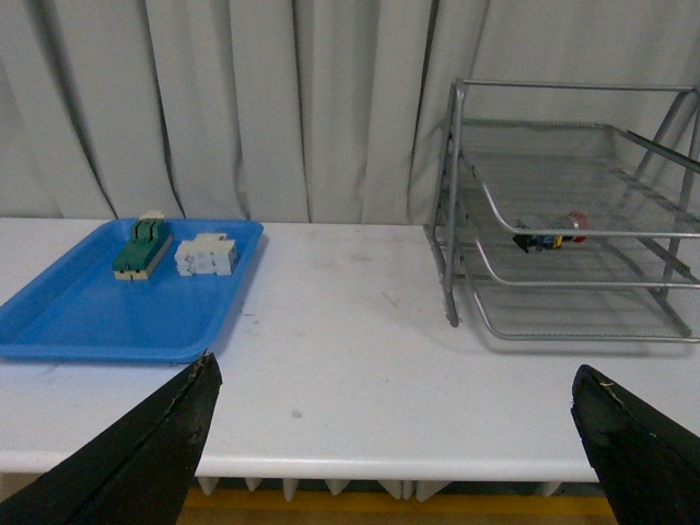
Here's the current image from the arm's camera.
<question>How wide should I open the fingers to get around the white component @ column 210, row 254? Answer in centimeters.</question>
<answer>about 8.0 cm</answer>
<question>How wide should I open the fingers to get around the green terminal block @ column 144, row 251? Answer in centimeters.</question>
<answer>about 5.4 cm</answer>
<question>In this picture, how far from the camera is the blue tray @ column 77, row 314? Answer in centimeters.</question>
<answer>about 54.0 cm</answer>
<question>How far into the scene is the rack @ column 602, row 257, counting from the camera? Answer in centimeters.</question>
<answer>about 67.6 cm</answer>
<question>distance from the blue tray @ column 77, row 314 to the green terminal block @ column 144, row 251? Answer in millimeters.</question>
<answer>about 120 mm</answer>
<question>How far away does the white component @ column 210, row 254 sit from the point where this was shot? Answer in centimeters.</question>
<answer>about 58.9 cm</answer>
